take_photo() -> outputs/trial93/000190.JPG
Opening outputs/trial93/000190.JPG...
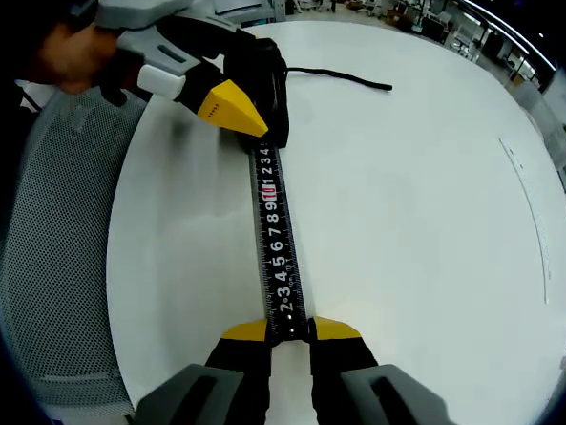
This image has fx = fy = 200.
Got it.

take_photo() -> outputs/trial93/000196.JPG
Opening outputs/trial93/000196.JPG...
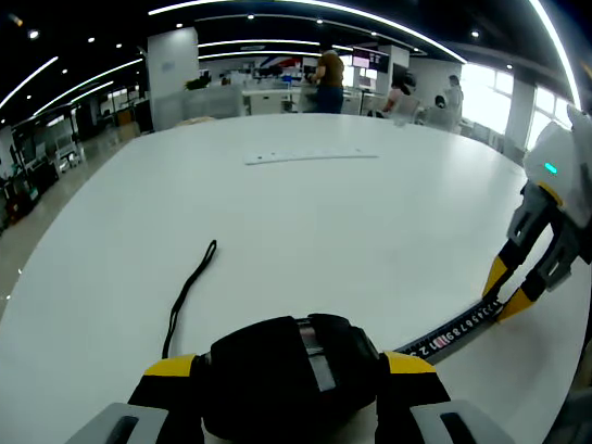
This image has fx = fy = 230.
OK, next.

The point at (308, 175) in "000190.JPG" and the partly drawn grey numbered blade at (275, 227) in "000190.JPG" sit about six centimetres from each other.
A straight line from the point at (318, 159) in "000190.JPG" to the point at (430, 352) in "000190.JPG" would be nineteen centimetres long.
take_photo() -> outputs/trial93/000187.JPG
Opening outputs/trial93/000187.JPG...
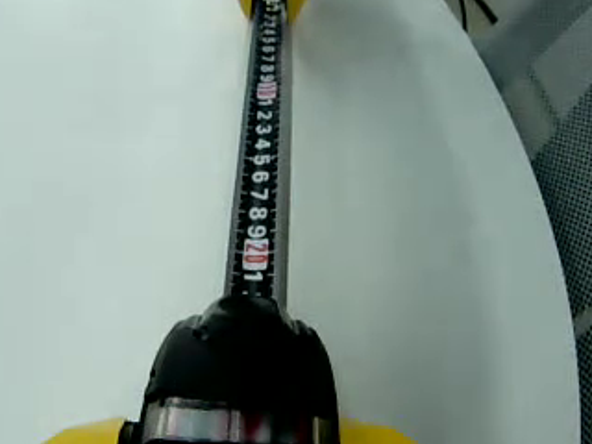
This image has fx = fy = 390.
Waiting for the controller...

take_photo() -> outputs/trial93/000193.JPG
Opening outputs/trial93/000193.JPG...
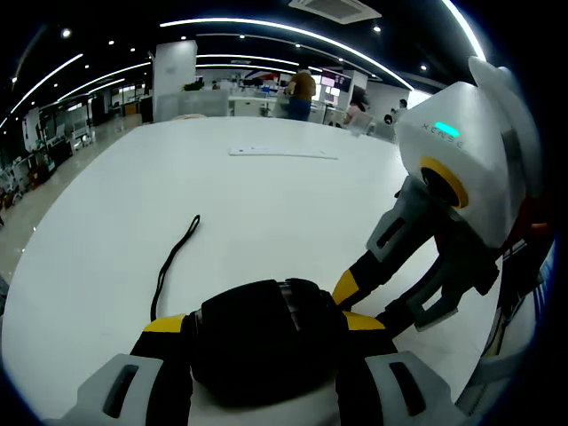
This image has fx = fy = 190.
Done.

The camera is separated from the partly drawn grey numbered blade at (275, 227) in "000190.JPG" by thirteen centimetres.
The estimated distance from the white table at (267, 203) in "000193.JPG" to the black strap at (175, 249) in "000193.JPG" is fifteen centimetres.
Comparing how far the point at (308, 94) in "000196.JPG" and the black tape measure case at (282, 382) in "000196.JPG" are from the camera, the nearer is the black tape measure case at (282, 382) in "000196.JPG".
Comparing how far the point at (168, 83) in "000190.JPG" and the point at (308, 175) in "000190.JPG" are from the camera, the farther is the point at (308, 175) in "000190.JPG".
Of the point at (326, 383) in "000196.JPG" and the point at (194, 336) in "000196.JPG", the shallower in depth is the point at (326, 383) in "000196.JPG".
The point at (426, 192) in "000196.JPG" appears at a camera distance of thirty-seven centimetres.
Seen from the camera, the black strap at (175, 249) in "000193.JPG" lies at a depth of eighteen centimetres.
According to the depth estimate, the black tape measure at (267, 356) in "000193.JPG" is six centimetres from the camera.
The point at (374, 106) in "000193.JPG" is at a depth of four hundred sixty-nine centimetres.
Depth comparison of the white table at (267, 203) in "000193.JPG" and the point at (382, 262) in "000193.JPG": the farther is the white table at (267, 203) in "000193.JPG".
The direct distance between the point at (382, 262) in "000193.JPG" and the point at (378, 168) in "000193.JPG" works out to fifty-three centimetres.
